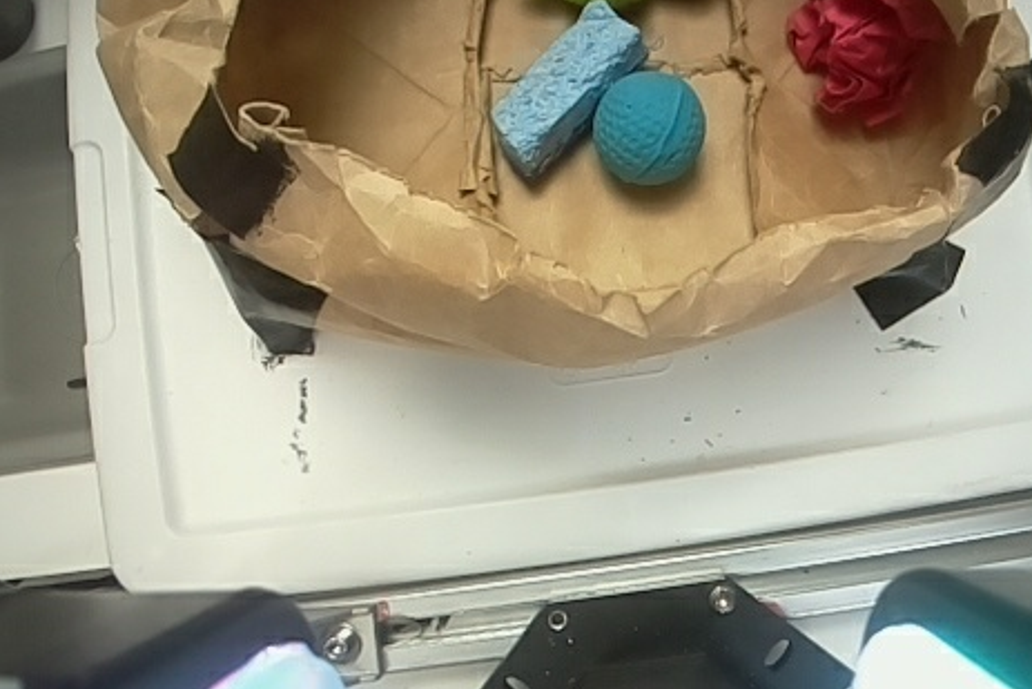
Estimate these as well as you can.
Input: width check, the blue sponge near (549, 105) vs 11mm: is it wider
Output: Yes.
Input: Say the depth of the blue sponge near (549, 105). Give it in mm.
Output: 256mm.
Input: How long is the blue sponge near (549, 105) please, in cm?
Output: 6.4cm.
